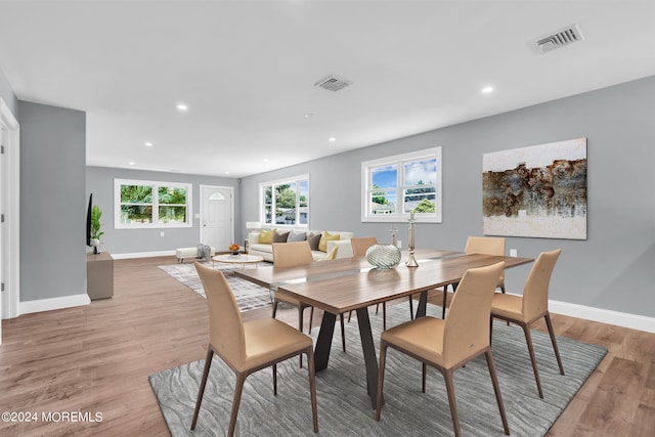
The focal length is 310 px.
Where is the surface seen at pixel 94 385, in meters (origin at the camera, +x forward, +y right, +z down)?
(2.01, -1.53, 1.09)

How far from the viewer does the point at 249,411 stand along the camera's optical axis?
1.73m

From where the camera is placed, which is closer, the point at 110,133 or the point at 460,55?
the point at 460,55

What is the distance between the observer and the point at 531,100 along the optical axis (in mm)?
3477

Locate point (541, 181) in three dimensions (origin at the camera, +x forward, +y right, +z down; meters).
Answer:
(3.55, 2.48, -0.43)

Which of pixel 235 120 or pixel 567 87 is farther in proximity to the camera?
pixel 235 120

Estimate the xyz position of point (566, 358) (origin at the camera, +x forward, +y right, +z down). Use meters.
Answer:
(2.34, 1.83, 1.07)

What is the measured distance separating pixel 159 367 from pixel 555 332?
347 centimetres

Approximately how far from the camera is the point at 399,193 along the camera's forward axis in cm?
515

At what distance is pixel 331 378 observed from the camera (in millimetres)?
2102

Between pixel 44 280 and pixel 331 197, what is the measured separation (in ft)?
15.1

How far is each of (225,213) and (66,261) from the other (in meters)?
6.22

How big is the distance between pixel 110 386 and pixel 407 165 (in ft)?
15.0

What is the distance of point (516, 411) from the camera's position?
5.67ft

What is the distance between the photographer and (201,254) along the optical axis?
7148 millimetres

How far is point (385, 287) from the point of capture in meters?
1.60

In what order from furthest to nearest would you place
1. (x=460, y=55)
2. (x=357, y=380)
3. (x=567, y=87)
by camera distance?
(x=567, y=87), (x=460, y=55), (x=357, y=380)

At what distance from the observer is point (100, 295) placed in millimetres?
4078

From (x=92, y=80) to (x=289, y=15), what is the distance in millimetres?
2230

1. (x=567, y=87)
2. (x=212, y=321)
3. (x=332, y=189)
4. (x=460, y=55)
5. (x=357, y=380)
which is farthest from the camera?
(x=332, y=189)

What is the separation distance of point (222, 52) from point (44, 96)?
8.09 feet

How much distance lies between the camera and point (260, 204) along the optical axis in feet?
29.7

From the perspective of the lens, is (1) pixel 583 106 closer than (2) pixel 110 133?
Yes
